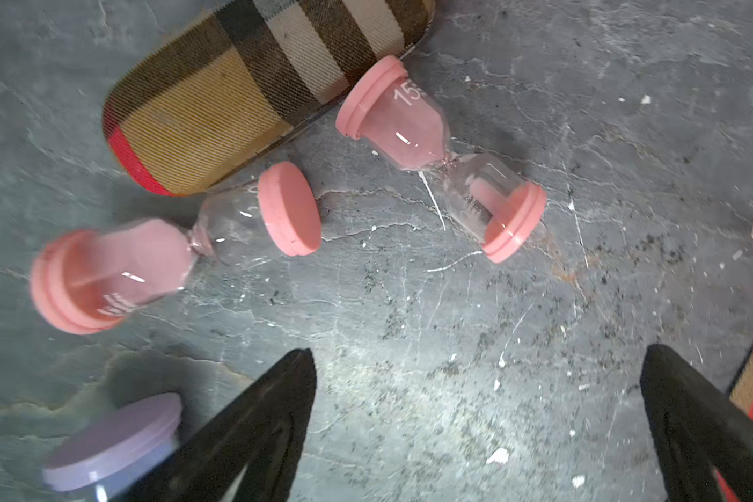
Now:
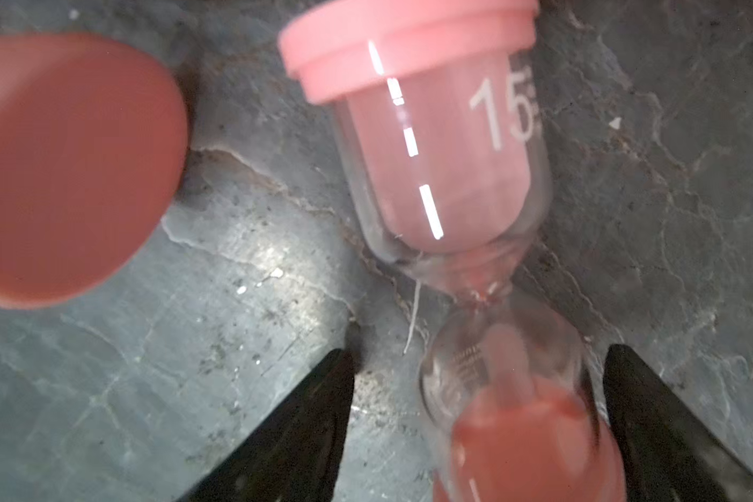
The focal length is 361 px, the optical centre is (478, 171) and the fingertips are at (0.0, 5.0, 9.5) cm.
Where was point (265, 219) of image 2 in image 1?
[357, 209]
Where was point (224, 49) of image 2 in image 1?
[308, 154]
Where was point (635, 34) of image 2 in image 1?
[451, 42]
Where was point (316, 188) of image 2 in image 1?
[369, 183]
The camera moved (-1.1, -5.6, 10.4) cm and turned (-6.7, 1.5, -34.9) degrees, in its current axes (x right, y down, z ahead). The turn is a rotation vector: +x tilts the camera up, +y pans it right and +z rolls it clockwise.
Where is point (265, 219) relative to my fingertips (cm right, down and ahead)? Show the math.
In image 1: (357, 209)
Lens distortion: small
Without the rotation = (357, 209) rotated by (6.7, -1.5, 34.9) degrees = (359, 89)
Shift in y = 89 - 219 = -130 px
Pixels from centre = 89 - 171 = -82 px
Depth = (focal length * move down - pixels from centre * move ahead) / shift = (361 * (-5.6) - (-82) * 10.4) / (-130) = (-2021.6 - (-852.8)) / (-130) = -1168.8 / (-130) = 9.0 cm
Right of the camera = (x - centre x) * depth / focal length = (265 - 478) * 9.0 / 361 = -5.3 cm
Down from the camera = (y - centre y) * depth / focal length = (219 - 171) * 9.0 / 361 = 1.2 cm
From the fingertips = (right, down, depth) - fingertips = (-5.3, 1.2, 9.0) - (0.0, 5.0, 9.5) = (-5.3, -3.8, -0.5) cm
Is that point where the fingertips would close? no
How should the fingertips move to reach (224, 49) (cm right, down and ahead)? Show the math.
In image 1: (308, 154)
Lens distortion: small
Without the rotation = (308, 154) rotated by (6.7, -1.5, 34.9) degrees = (347, 12)
Shift in x = 347 - 224 = 123 px
Pixels from centre = 347 - 478 = -131 px
Depth = (focal length * move right - pixels from centre * move ahead) / shift = (361 * (-1.1) - (-131) * 10.4) / 123 = (-397.1 - (-1362.4)) / 123 = 965.3 / 123 = 7.8 cm
Right of the camera = (x - centre x) * depth / focal length = (224 - 478) * 7.8 / 361 = -5.5 cm
Down from the camera = (y - centre y) * depth / focal length = (49 - 171) * 7.8 / 361 = -2.6 cm
From the fingertips = (right, down, depth) - fingertips = (-5.5, -2.6, 7.8) - (0.0, 5.0, 9.5) = (-5.5, -7.6, -1.7) cm
Is that point where the fingertips would close? no
